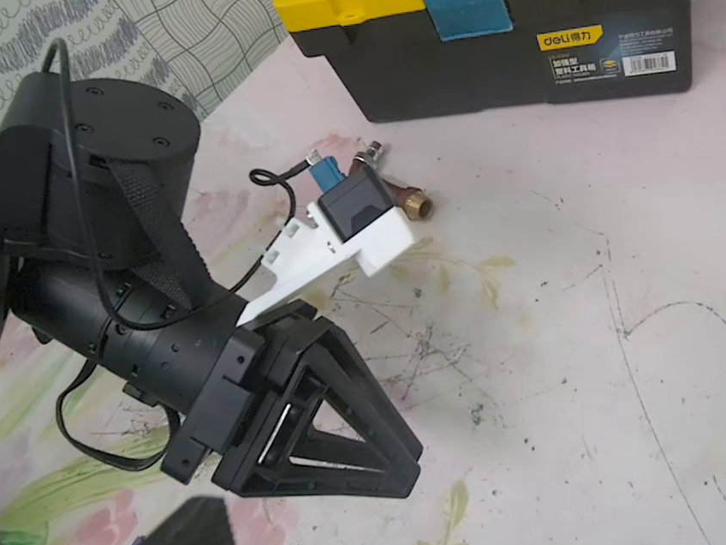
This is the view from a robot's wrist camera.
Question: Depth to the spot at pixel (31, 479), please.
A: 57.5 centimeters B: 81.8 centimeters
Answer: A: 57.5 centimeters

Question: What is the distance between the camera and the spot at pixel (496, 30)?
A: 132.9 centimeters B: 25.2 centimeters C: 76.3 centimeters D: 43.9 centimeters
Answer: D: 43.9 centimeters

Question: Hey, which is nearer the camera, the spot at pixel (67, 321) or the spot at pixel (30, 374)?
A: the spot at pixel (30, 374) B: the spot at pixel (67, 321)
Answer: B: the spot at pixel (67, 321)

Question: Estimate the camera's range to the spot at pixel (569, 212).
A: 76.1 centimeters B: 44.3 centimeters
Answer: B: 44.3 centimeters

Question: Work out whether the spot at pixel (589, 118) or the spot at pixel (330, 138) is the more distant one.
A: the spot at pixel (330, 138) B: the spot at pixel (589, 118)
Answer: A: the spot at pixel (330, 138)

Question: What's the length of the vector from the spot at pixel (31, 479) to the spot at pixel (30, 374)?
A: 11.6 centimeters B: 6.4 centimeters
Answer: A: 11.6 centimeters

